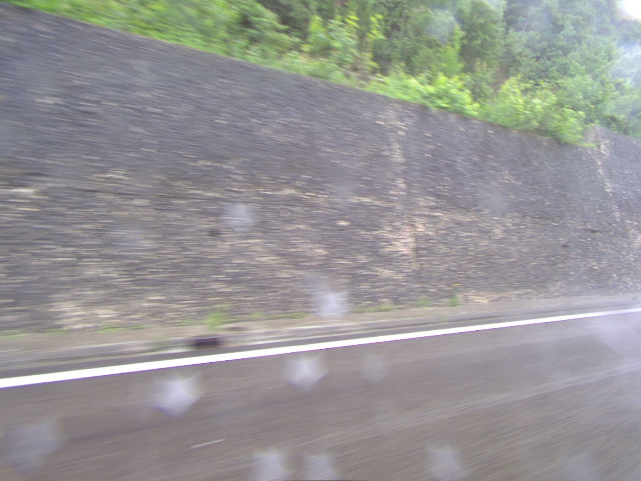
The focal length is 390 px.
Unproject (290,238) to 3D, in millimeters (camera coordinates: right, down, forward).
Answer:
(-580, -44, 7755)

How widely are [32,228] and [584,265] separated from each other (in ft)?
46.4

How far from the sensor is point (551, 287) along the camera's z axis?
11252 mm

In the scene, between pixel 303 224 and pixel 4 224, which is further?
pixel 303 224

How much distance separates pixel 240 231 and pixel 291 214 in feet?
3.73

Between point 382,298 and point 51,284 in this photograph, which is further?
point 382,298

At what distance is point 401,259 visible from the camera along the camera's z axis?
348 inches

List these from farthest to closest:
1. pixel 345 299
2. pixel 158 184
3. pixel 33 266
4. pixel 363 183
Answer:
pixel 363 183, pixel 345 299, pixel 158 184, pixel 33 266

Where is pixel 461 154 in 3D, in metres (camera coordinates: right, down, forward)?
(3.92, -2.28, 10.88)

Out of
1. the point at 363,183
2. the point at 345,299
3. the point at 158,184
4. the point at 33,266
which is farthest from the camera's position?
the point at 363,183

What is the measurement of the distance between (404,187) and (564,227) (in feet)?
20.8

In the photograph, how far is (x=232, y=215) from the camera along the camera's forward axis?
7.31 metres

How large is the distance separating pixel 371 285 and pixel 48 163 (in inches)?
238

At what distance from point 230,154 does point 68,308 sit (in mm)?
3687

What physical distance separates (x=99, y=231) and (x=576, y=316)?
8927 mm

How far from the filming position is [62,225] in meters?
6.06

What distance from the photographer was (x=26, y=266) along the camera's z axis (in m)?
5.77

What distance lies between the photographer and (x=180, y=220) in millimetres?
6861

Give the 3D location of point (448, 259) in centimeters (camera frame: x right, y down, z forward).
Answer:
(314, 44, 963)

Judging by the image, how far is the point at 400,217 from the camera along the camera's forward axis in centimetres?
919

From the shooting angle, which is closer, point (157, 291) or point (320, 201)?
point (157, 291)

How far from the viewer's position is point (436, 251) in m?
9.44

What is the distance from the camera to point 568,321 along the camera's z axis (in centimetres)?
753
